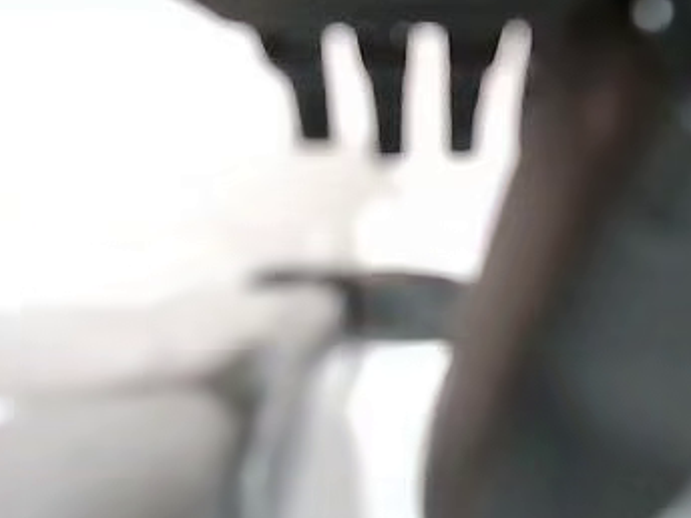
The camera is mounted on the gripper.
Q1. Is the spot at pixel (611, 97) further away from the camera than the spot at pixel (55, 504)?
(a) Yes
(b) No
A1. (b) No

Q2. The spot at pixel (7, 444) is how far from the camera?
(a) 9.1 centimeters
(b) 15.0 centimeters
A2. (a) 9.1 centimeters

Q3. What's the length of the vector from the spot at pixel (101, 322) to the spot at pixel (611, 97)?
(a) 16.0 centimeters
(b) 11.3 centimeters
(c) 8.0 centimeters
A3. (a) 16.0 centimeters

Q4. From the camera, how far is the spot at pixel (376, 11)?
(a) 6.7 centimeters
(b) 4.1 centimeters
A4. (a) 6.7 centimeters

